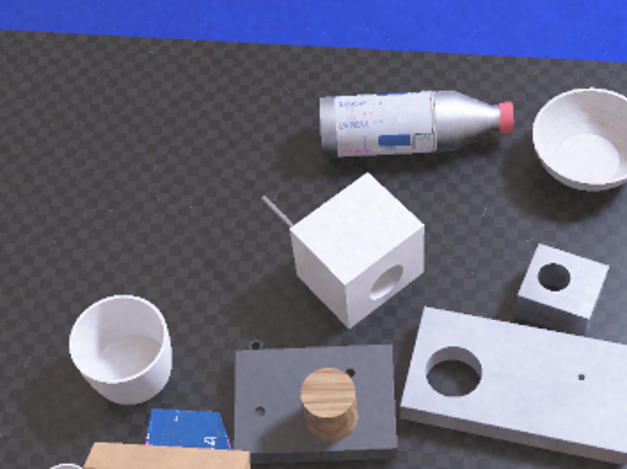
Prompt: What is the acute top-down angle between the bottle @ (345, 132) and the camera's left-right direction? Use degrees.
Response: 1

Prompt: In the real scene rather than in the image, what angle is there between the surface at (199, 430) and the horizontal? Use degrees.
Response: 0

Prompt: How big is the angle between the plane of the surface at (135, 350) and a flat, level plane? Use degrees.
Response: 0

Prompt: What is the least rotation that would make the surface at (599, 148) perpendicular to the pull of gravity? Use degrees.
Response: 2

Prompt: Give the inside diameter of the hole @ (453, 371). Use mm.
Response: 50

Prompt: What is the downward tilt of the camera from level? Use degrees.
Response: 57

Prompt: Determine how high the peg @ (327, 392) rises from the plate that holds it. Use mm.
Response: 52

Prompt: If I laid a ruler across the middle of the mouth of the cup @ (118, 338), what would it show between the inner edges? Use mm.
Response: 82

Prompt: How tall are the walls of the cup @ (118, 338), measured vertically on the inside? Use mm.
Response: 59

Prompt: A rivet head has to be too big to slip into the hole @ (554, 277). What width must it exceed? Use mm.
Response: 30

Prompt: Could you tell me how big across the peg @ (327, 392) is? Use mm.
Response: 46

